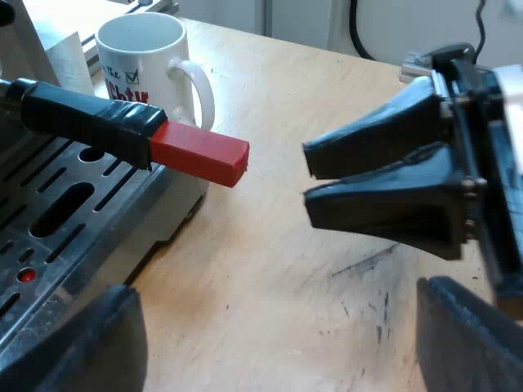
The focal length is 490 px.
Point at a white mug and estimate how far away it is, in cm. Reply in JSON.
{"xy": [148, 67], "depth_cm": 43.2}
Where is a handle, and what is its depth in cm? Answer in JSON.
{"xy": [191, 69], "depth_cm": 43.2}
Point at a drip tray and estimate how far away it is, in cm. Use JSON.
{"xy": [84, 214], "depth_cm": 33.9}
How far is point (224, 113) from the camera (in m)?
0.529
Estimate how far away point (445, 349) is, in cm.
10.3
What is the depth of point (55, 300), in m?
0.294
